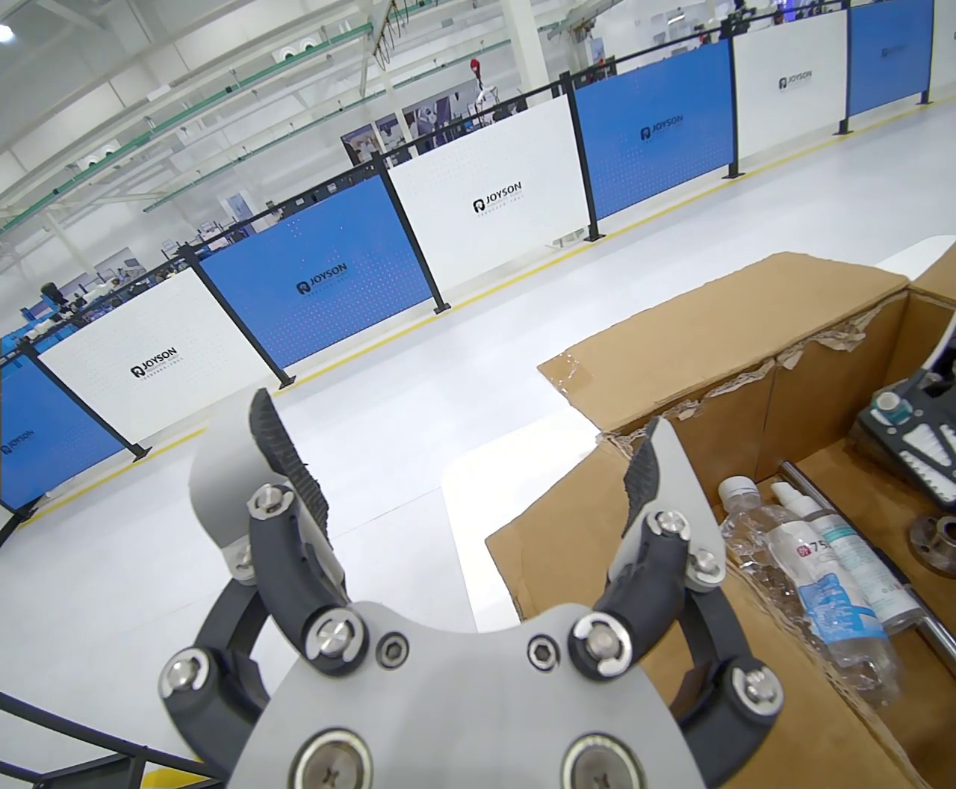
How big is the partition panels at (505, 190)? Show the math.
Physical size: about 135.9 cm
Opposite edges: (413, 231), (579, 158)
Apparent size = sqrt((579 - 413)^2 + (231 - 158)^2) = 181 px
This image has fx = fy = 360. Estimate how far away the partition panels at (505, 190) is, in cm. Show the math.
Distance from the camera = focal length * physical size / apparent size = 360 * 135.9 / 181 = 270.3 cm
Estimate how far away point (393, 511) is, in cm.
144.8
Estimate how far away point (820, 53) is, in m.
2.567
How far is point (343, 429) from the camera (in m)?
2.033
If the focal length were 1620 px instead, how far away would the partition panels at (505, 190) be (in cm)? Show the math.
Distance from the camera = focal length * physical size / apparent size = 1620 * 135.9 / 181 = 1216.3 cm
